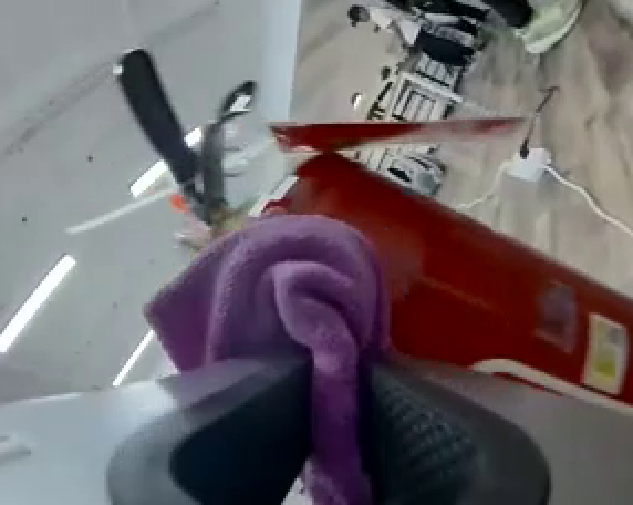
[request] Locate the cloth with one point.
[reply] <286, 293>
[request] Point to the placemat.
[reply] No placemat in this image.
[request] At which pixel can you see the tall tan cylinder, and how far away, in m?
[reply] Not in view.
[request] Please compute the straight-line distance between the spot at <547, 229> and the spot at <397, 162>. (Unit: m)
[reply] Approximately 2.00 m.
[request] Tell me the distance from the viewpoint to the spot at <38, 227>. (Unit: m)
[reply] Approximately 3.34 m.
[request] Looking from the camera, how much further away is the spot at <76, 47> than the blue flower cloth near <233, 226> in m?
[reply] No blue flower cloth in this image.
